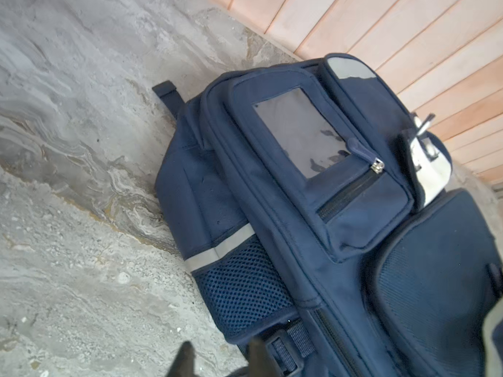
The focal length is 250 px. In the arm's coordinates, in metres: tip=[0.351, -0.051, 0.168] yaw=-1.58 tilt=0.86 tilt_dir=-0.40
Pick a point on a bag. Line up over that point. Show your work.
Bag: at (345, 262)
Where the gripper would land: (150, 319)
Gap right in the picture ≈ 0.127 m
Gap up in the picture ≈ 0.042 m
Picture right, in the arm's axes = (cos(yaw), sin(yaw)) = (cos(-1.58), sin(-1.58)) = (-0.009, -1.000)
Picture up, in the arm's axes = (-sin(yaw), cos(yaw)) = (1.000, -0.009)
Move = gap right × picture right + gap up × picture up = 0.127 × (-0.009, -1.000) + 0.042 × (1.000, -0.009) = (0.041, -0.127) m
Goal = tip + move = (0.351, -0.051) + (0.041, -0.127) = (0.392, -0.178) m
Distance to move = √(0.041² + (-0.127)²) = 0.133 m
Lined up before moving (within 0.02 m)? 0.133 ≥ 0.02, so no
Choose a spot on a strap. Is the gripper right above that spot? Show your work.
Strap: at (165, 90)
Where the gripper would land: (150, 319)
Gap right in the picture ≈ -0.003 m
Gap up in the picture ≈ 0.238 m
Picture right, in the arm's axes = (cos(yaw), sin(yaw)) = (cos(-1.58), sin(-1.58)) = (-0.009, -1.000)
Picture up, in the arm's axes = (-sin(yaw), cos(yaw)) = (1.000, -0.009)
Move = gap right × picture right + gap up × picture up = -0.003 × (-0.009, -1.000) + 0.238 × (1.000, -0.009) = (0.238, 0.001) m
Goal = tip + move = (0.351, -0.051) + (0.238, 0.001) = (0.589, -0.050) m
Distance to move = √(0.238² + 0.001²) = 0.238 m
Lined up (within 0.02 m)? 0.238 ≥ 0.02, so no
